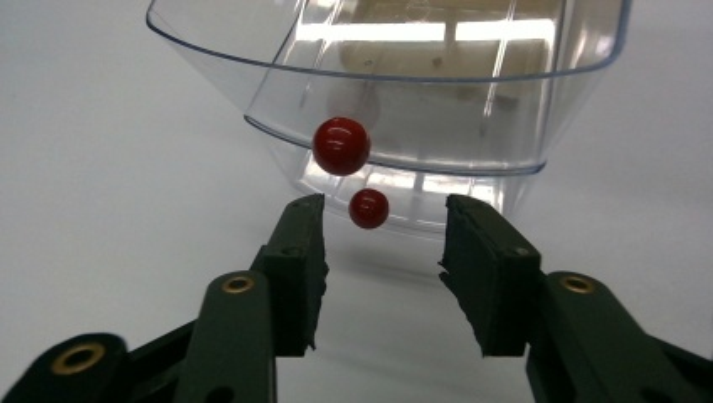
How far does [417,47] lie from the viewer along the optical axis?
0.900 feet

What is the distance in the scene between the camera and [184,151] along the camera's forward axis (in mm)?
244

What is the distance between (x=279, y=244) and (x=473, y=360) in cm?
10.5

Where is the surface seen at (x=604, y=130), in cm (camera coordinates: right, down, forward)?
(14.3, -4.1, 20.9)

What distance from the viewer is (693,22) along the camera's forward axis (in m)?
0.26

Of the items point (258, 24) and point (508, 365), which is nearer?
point (508, 365)

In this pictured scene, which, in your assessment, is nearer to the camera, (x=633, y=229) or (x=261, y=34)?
(x=633, y=229)

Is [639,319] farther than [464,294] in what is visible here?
Yes

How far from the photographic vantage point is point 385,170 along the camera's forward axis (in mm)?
209

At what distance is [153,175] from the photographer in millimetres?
234

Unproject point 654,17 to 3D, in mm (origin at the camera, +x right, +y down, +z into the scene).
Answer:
(224, -138, 273)

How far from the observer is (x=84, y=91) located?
0.31m

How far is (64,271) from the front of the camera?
195 mm

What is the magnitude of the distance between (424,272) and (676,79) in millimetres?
210

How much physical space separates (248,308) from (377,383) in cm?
9.9

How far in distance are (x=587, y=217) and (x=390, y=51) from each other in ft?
0.59

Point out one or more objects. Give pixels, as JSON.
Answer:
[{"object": "clear container", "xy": [396, 108]}]

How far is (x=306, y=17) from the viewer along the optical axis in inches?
12.87
